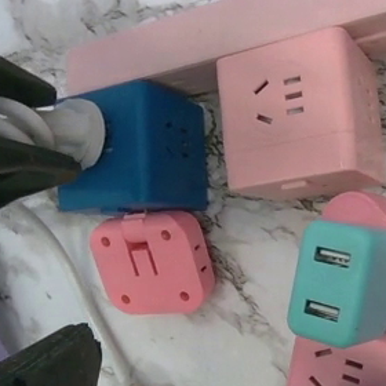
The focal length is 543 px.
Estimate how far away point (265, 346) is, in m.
0.30
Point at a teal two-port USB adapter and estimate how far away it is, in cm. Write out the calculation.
Position in the image: (342, 281)
Edges: (335, 347), (359, 225)
Size in the image = √((359 − 335)² + (347 − 225)²) = 124 px
True size ≈ 4.0 cm
Distance from the camera = focal length × true size ÷ size in the image = 543 × 4.0 ÷ 124 = 17.5 cm
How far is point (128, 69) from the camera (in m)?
0.27
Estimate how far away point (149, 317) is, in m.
0.33
